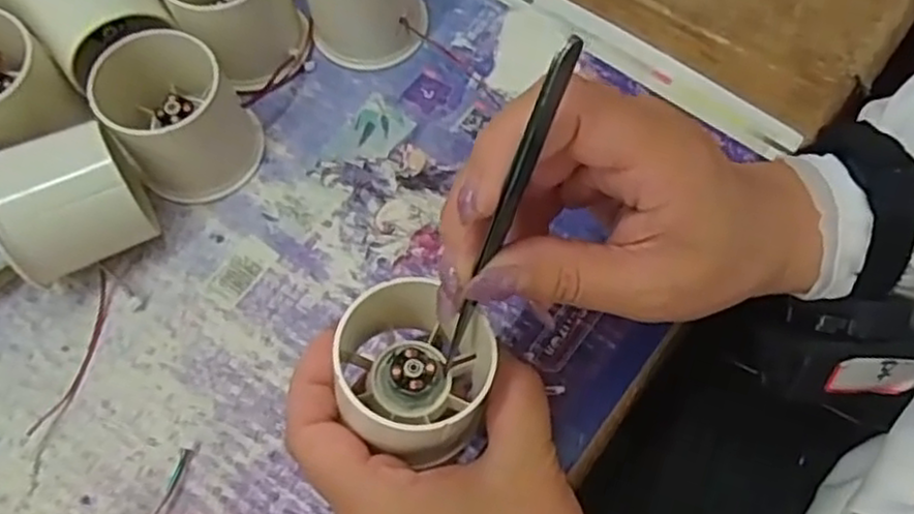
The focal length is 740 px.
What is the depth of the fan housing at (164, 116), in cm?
32.5
